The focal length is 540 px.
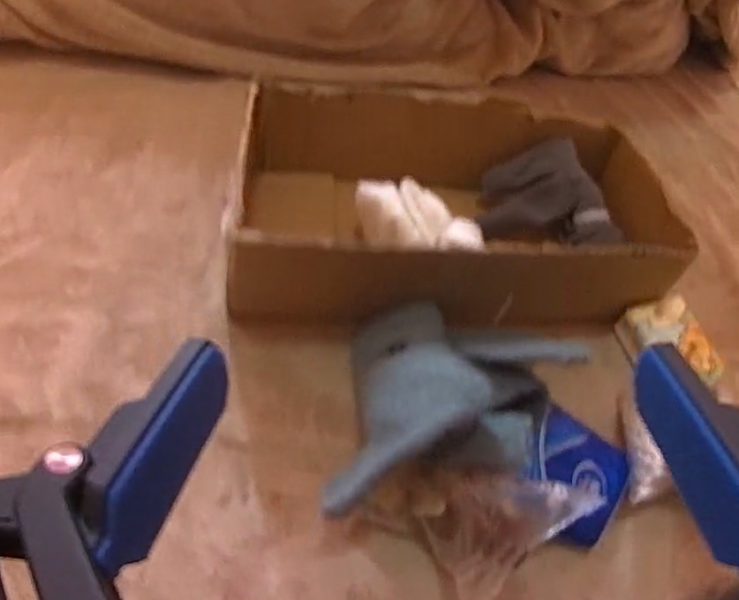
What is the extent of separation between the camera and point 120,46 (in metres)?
0.39

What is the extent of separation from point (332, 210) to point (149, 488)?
0.26m

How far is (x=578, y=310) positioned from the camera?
292mm

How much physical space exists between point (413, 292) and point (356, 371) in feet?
0.15

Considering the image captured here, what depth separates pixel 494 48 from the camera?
1.500ft

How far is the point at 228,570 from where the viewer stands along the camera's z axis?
0.676 ft

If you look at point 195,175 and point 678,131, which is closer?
point 195,175

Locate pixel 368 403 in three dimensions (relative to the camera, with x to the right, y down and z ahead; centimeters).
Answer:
(-0.1, 4.2, 21.8)

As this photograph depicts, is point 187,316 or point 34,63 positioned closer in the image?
point 187,316

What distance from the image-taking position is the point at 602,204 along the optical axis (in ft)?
1.04

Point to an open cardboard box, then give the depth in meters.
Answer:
(457, 273), 0.250 meters

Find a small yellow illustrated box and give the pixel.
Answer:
[674, 335]

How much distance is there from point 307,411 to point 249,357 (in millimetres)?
39

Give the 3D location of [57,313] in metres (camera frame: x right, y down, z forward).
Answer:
(-0.165, 0.014, 0.254)

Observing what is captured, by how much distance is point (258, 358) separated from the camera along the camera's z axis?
26.3 centimetres

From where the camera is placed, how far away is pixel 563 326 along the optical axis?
305 mm

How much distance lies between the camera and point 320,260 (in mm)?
232

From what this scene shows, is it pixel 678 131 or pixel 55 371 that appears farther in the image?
pixel 678 131

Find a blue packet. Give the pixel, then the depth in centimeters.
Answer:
(576,472), 23.8 centimeters

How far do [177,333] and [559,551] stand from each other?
21.4 cm
